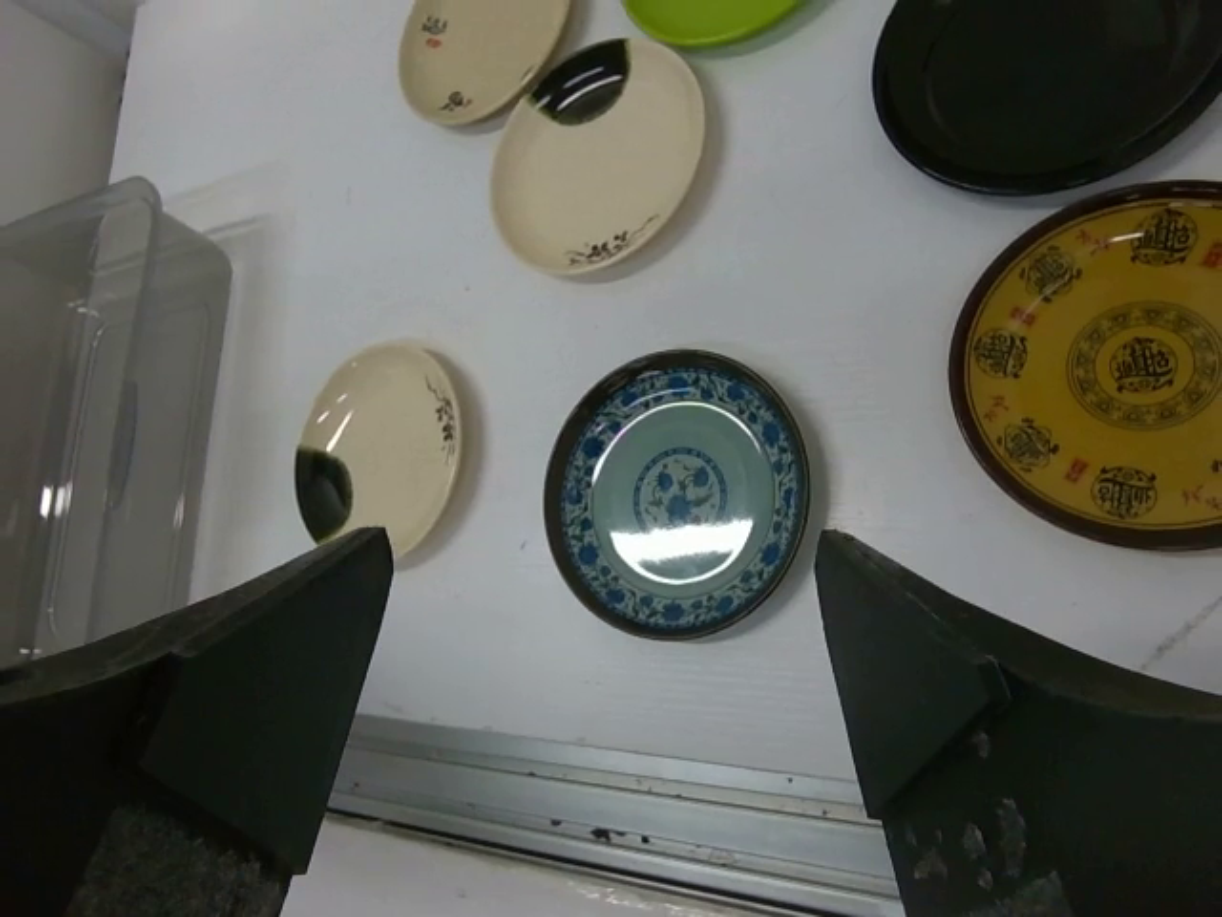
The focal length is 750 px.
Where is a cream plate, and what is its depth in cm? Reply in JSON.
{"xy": [600, 151], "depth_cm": 46.7}
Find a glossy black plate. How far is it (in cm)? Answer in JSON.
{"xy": [1003, 96], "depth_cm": 34.8}
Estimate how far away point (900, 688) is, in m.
0.104
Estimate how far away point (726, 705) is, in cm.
37.2
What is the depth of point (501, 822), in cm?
42.9
